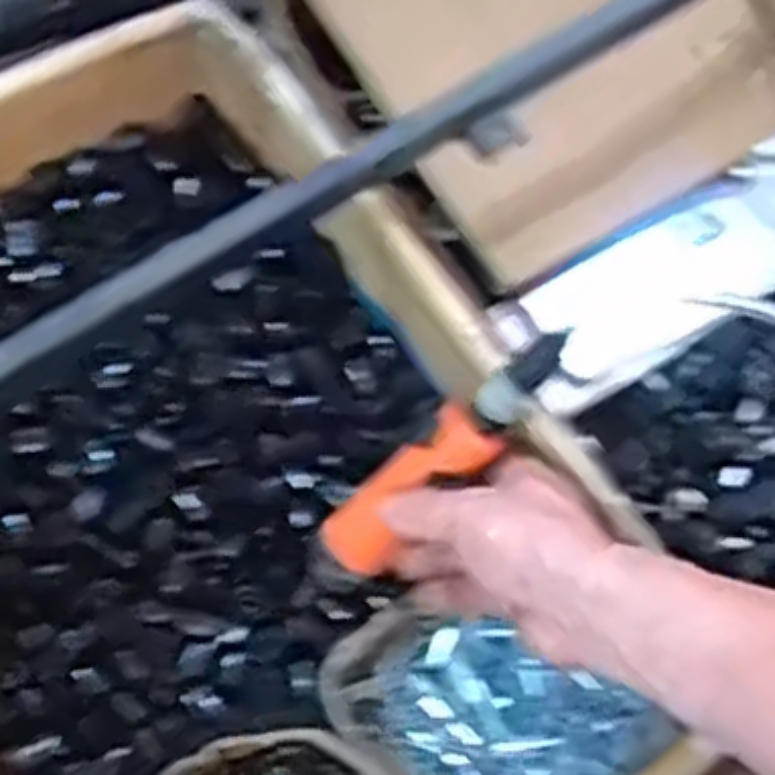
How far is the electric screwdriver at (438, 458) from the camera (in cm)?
72.2
